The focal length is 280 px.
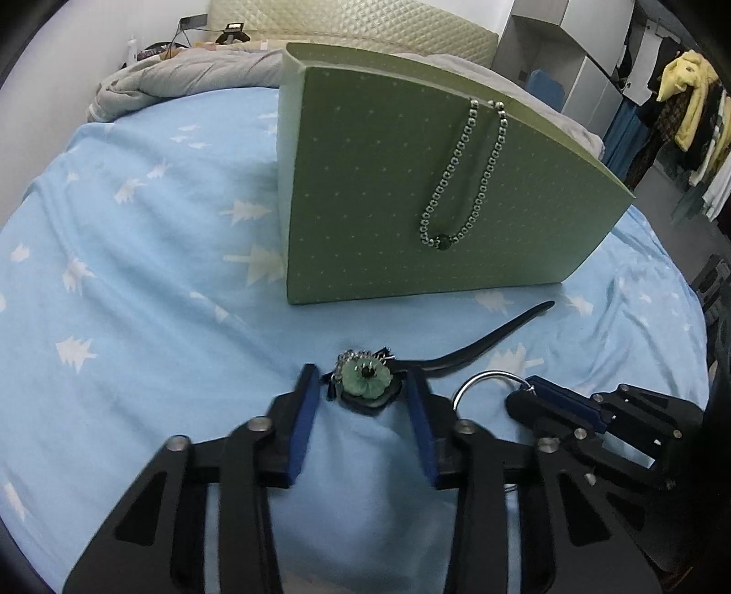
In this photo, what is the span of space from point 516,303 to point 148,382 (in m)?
0.217

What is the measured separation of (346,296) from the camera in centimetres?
14.0

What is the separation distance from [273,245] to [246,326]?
56mm

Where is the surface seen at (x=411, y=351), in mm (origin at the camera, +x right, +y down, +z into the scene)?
(24, 24, 133)

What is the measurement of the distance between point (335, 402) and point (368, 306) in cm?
5.3

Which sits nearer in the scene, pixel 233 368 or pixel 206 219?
pixel 233 368

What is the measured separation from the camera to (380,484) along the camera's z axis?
0.306 feet

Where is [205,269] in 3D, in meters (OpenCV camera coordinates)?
(-0.085, -0.017, 0.136)

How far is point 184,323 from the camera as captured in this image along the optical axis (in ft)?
0.378

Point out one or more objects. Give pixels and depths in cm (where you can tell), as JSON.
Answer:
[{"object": "grey quilt", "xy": [182, 77]}, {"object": "padded headboard", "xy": [365, 23]}, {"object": "silver bead bracelet", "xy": [462, 178]}, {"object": "green box", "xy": [411, 182], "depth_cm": 9.4}, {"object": "green jade flower", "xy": [368, 379], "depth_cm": 11.0}]

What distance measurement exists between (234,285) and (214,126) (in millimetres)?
271

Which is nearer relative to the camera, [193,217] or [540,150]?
[540,150]

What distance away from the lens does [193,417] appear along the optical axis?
91 mm

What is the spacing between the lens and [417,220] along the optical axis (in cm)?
11.0

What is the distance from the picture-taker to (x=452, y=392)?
12.4 cm

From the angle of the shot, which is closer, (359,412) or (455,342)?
(359,412)

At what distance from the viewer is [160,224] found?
0.149 metres

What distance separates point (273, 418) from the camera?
0.082m
